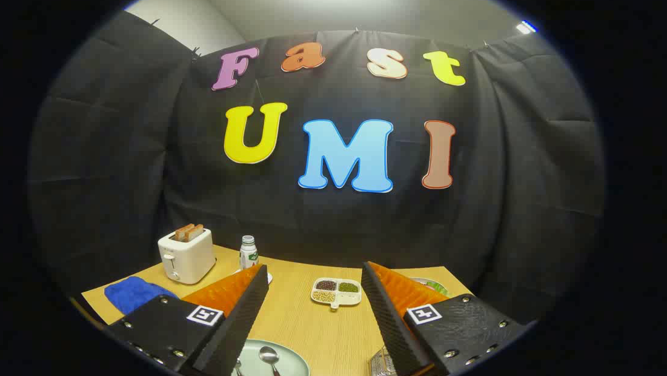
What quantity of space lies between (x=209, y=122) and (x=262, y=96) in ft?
1.00

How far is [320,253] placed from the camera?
751 millimetres

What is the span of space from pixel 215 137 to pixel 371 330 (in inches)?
40.11

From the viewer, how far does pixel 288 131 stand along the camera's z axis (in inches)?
29.19

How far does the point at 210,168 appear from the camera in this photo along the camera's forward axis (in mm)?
781

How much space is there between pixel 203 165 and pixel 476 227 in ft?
4.18

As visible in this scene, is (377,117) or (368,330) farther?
(377,117)

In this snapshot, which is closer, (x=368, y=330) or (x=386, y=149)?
(x=368, y=330)

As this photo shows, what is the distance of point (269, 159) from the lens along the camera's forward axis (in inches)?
29.61

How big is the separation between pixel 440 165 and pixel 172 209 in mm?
1312

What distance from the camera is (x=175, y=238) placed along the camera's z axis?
19.29 inches

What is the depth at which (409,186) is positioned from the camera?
2.320 ft

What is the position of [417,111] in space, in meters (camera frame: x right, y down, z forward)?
(0.342, -0.348, 0.691)

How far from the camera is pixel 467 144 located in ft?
2.21

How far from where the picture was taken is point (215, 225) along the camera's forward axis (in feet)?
2.60

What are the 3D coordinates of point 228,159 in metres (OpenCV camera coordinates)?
(-0.456, -0.142, 0.771)

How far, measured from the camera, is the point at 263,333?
1.060ft

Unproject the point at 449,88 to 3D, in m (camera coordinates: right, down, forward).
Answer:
(0.531, -0.501, 0.668)

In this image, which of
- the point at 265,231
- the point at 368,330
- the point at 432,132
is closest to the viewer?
the point at 368,330

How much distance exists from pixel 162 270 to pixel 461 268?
4.080 ft

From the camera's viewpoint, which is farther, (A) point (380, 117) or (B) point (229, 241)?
(B) point (229, 241)

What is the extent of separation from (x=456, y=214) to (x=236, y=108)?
3.553 ft

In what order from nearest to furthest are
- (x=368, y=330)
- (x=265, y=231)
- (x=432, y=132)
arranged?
(x=368, y=330)
(x=432, y=132)
(x=265, y=231)
